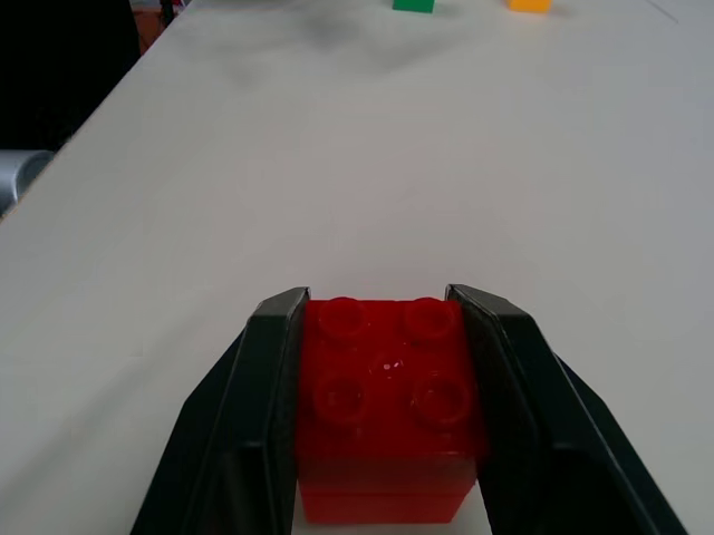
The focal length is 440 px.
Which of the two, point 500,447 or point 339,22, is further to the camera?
point 339,22

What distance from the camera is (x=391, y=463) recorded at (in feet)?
0.230

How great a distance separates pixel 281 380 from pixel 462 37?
299 mm

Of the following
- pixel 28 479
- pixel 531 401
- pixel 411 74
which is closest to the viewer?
pixel 531 401

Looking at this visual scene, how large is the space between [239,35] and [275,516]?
289mm

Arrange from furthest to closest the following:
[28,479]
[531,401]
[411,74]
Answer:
[411,74] > [28,479] > [531,401]

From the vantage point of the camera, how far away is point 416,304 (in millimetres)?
85

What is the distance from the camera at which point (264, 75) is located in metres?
0.243

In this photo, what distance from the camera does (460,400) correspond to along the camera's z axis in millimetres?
73

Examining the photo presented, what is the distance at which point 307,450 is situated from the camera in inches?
2.79

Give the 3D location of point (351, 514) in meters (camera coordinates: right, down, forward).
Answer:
(0.000, 0.052, 0.092)

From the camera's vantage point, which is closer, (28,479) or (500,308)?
(500,308)

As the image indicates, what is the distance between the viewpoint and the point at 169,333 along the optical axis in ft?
0.425

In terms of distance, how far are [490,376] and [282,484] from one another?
0.117ft

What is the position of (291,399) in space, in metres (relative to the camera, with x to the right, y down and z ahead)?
(-0.009, 0.022, 0.071)

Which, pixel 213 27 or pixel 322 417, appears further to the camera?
pixel 213 27

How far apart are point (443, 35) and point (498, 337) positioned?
28.4cm

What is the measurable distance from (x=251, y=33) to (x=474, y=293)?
0.261m

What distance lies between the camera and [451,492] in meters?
0.081

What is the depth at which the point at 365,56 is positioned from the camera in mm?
265

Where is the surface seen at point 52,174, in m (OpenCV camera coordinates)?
(-0.124, -0.038, 0.182)

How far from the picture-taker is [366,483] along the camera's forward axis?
7.7 cm

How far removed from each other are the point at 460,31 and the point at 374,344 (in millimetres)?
291
